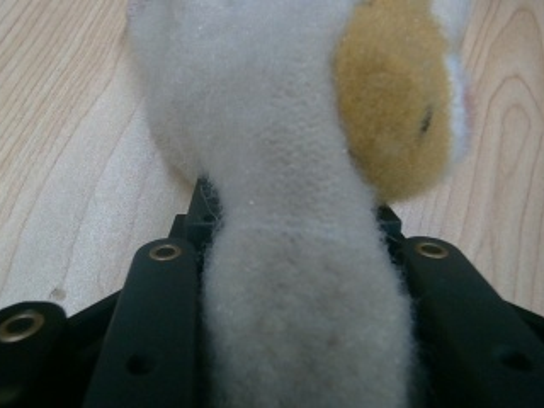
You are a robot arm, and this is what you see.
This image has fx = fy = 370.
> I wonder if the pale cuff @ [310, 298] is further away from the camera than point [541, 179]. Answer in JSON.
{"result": false}
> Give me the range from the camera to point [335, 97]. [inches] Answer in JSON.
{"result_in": 2.9}
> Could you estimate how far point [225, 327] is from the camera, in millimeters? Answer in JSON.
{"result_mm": 63}
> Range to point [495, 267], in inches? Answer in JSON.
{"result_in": 4.5}
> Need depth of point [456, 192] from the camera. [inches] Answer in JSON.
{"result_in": 4.8}
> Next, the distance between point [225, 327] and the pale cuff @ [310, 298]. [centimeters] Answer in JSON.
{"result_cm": 1.5}
